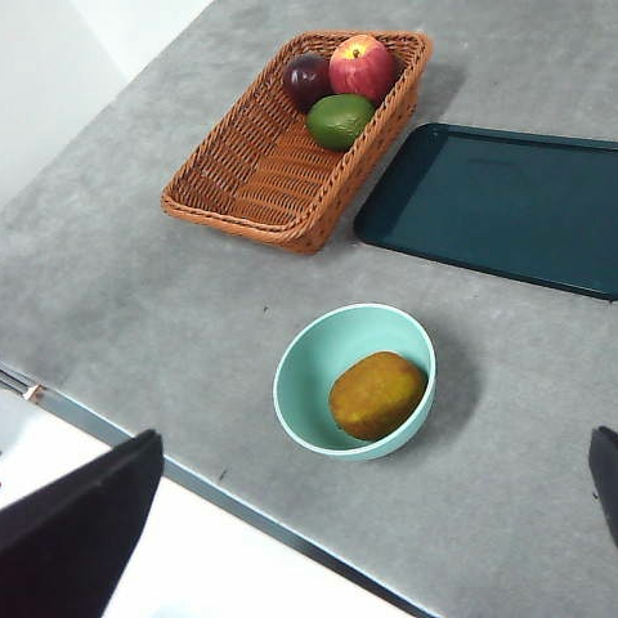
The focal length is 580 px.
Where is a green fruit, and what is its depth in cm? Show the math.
Pixel: (337, 116)
Endpoints: (318, 143), (355, 94)
Span in the image = sqrt((355 - 318)**2 + (143 - 94)**2) = 61 px
Actual span ~ 6.1 cm
Distance from the camera = focal length * actual span / span in the image = 580 * 6.1 / 61 = 58.0 cm
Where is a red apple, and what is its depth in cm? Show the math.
Pixel: (361, 67)
Endpoints: (331, 57), (394, 76)
Span in the image = sqrt((394 - 331)**2 + (76 - 57)**2) = 66 px
Actual span ~ 6.9 cm
Distance from the camera = focal length * actual span / span in the image = 580 * 6.9 / 66 = 60.6 cm
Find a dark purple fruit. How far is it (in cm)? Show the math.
Pixel: (307, 84)
Endpoints: (288, 94), (329, 63)
Span in the image = sqrt((329 - 288)**2 + (94 - 63)**2) = 51 px
Actual span ~ 5.6 cm
Distance from the camera = focal length * actual span / span in the image = 580 * 5.6 / 51 = 63.7 cm
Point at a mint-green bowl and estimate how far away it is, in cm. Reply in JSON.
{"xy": [355, 331], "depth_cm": 45.6}
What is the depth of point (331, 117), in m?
0.580
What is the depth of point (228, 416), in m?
0.487
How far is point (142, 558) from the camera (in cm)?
44.0
